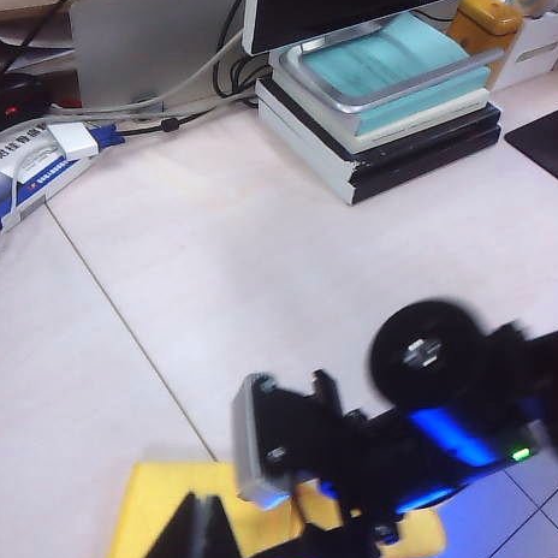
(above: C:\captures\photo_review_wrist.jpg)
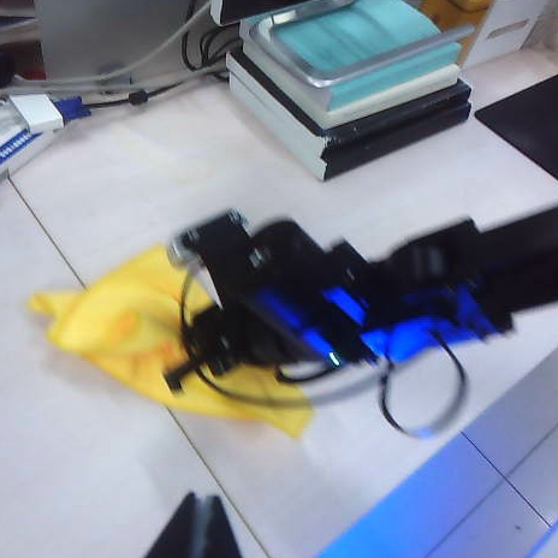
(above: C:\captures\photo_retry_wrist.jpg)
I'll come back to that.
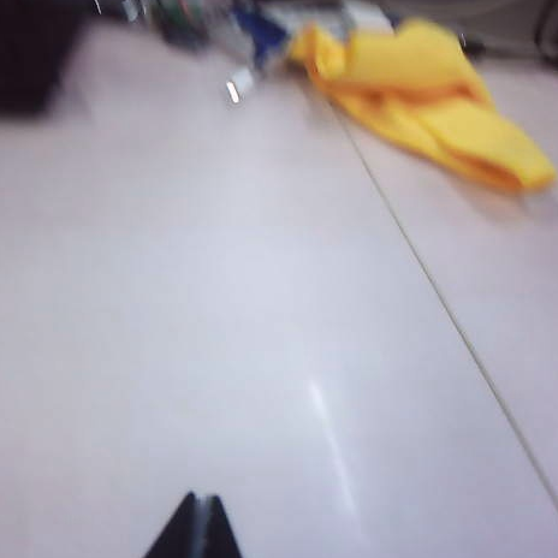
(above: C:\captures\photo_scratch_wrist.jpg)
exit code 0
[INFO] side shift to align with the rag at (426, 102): Right: 15 cm.
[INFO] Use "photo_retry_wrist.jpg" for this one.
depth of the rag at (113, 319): 48 cm.
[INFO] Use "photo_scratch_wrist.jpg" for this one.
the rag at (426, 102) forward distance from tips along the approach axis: 41 cm.
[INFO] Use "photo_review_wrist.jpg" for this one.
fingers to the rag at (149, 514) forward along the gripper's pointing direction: 21 cm.
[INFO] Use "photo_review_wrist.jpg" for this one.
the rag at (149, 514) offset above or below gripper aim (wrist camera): Down: 27 cm.
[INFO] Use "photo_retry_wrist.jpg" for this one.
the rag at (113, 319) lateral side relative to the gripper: Left.
